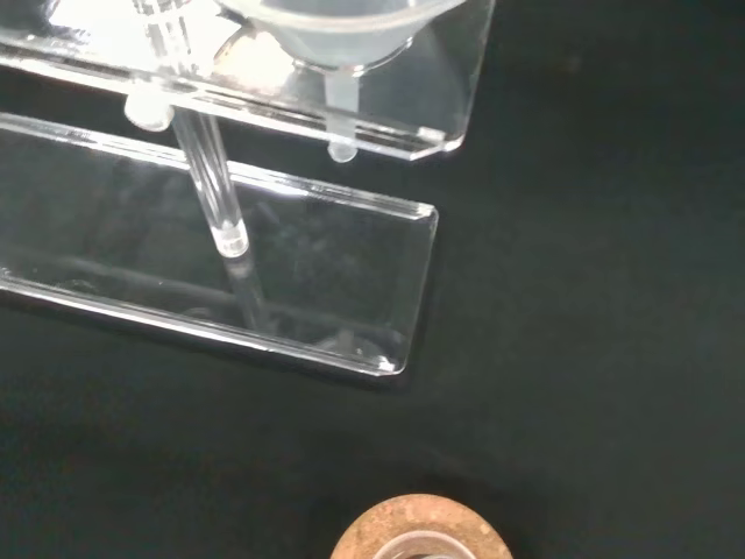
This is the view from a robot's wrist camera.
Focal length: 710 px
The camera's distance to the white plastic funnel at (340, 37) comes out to 16.3 centimeters.
